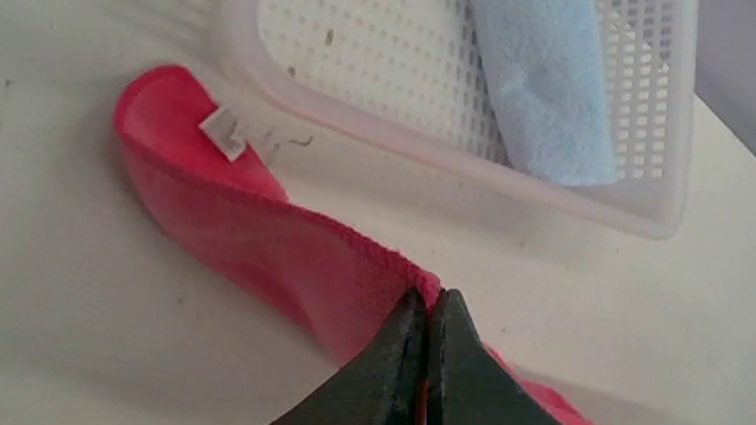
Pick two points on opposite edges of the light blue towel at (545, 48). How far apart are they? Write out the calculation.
Actual span ≈ 8.1 cm
Edge pixels: (483, 57), (601, 41)
Span in pixels = √((601 - 483)² + (57 - 41)²) = 119 px
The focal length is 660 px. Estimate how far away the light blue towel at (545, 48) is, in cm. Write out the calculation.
Depth = focal length × actual span / span in pixels = 660 × 8.1 / 119 = 44.9 cm
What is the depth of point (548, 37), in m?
0.433
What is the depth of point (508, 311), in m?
0.487
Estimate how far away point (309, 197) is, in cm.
38.1
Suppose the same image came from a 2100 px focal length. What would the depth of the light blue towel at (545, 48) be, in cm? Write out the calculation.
Depth = focal length × actual span / span in pixels = 2100 × 8.1 / 119 = 142.9 cm
